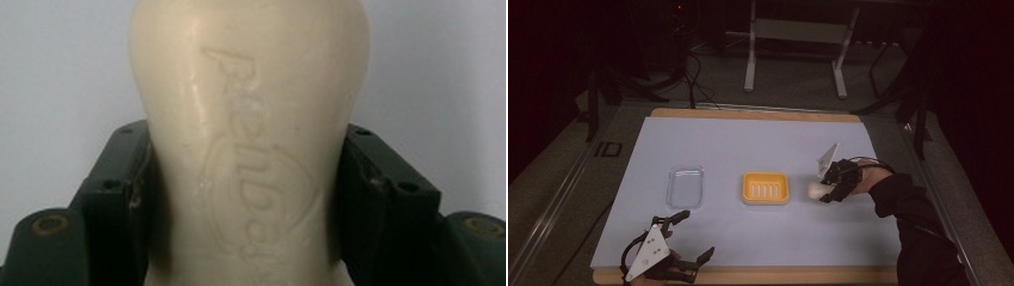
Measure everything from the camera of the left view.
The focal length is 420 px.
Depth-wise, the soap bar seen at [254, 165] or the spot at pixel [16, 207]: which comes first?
The soap bar seen at [254, 165].

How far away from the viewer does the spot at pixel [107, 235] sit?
2.5 inches.

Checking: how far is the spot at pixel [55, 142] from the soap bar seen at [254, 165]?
4.9 inches.

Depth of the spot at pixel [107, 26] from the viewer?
6.5 inches.

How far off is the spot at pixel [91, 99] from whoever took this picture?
6.5 inches.

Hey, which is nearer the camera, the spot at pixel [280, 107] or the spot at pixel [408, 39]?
The spot at pixel [280, 107].

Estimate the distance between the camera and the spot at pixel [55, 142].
6.4 inches.

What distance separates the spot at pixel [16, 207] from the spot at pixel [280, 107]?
5.6 inches.

